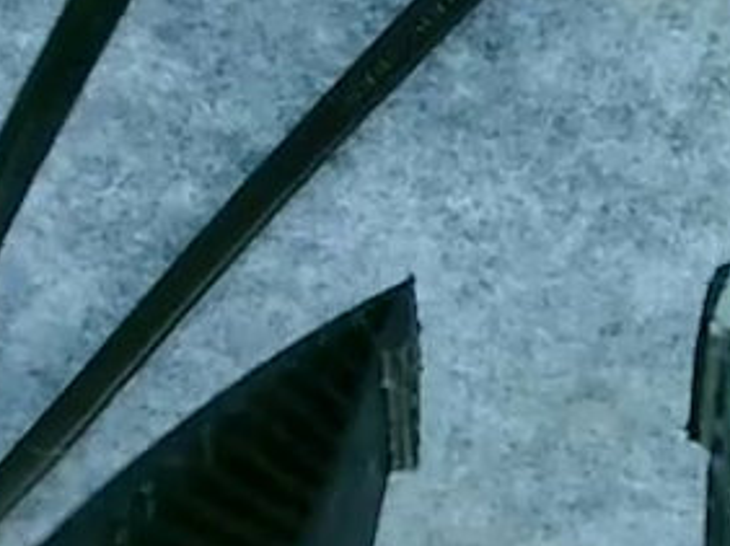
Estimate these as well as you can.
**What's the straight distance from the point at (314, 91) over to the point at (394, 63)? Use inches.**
Roughly 0.5 inches.

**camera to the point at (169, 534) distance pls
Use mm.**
About 97 millimetres.

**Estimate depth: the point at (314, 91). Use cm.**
I'd estimate 13.4 centimetres.

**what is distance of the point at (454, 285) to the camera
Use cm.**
14.1 centimetres from the camera.

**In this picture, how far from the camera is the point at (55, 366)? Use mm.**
151 millimetres or so.

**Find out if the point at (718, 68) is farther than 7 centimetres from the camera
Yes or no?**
yes

